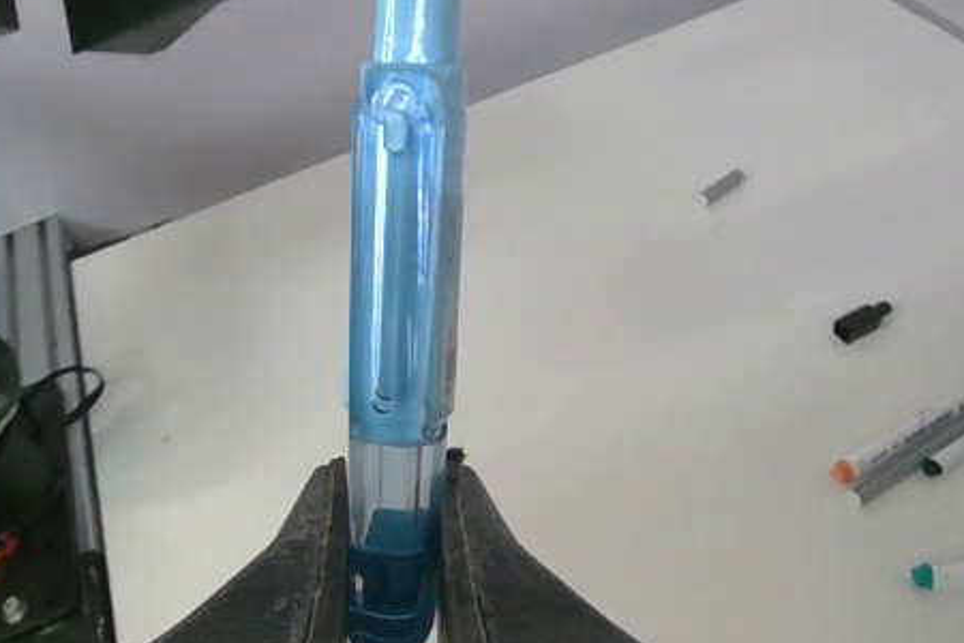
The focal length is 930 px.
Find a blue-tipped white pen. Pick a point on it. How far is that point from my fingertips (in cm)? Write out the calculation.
Where the fingertips would meet: at (398, 482), depth ~ 14.9 cm
Blue-tipped white pen: at (410, 108), depth ~ 10.7 cm
Ahead = object depth - fingertip depth = 10.7 - 14.9 = -4.2 cm
Right of the fingertips ~ 0.2 cm
Down from the fingertips ~ -4.8 cm
Distance = sqrt(ahead**2 + right**2 + down**2) = sqrt((-4.2)**2 + 0.2**2 + (-4.8)**2) = 6.4 cm
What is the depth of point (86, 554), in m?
0.556
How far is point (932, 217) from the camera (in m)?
0.584
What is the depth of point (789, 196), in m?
0.627
